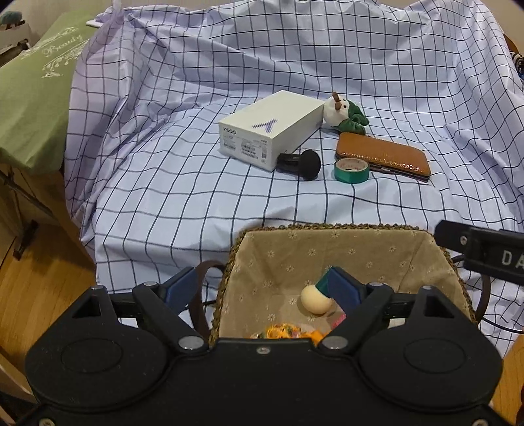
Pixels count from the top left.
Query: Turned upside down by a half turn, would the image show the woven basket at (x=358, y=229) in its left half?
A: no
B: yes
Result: B
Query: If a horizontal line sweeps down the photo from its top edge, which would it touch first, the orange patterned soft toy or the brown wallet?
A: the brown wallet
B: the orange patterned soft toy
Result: A
